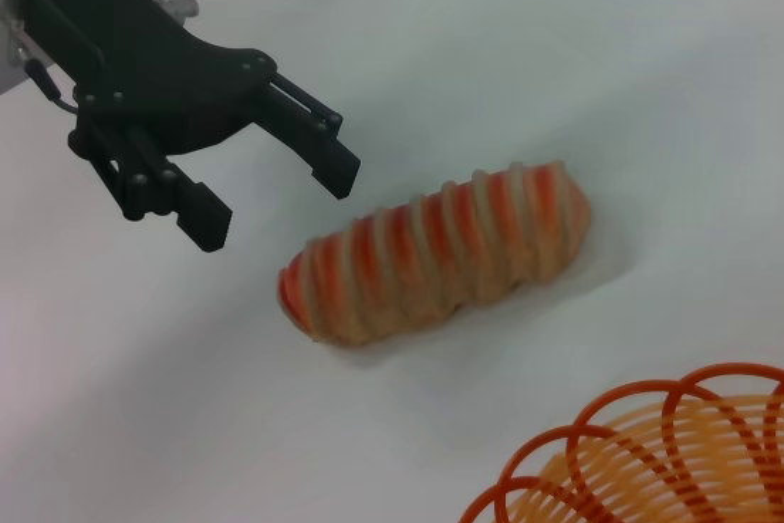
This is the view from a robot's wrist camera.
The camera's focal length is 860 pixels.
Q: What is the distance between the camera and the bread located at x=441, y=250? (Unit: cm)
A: The bread located at x=441, y=250 sits about 38.1 cm away.
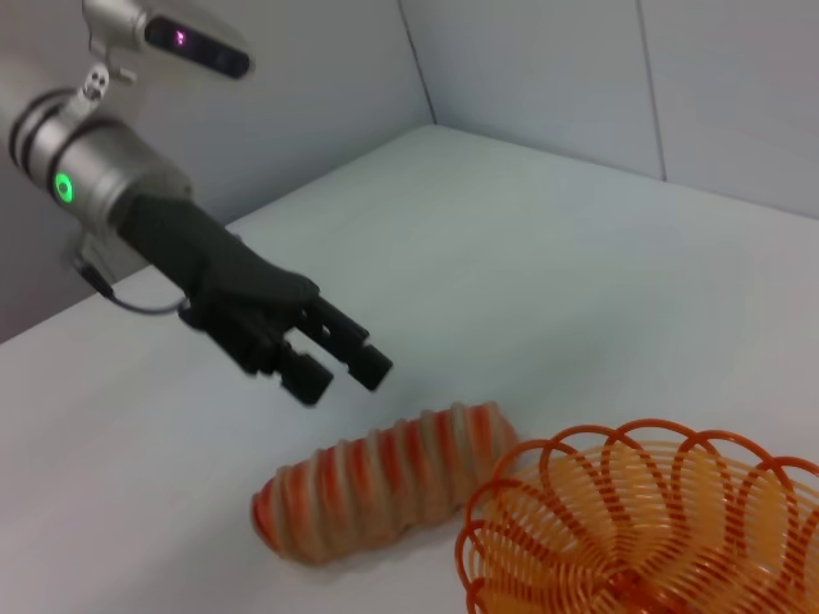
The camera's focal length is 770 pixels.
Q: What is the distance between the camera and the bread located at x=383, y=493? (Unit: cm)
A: The bread located at x=383, y=493 sits about 39.9 cm away.
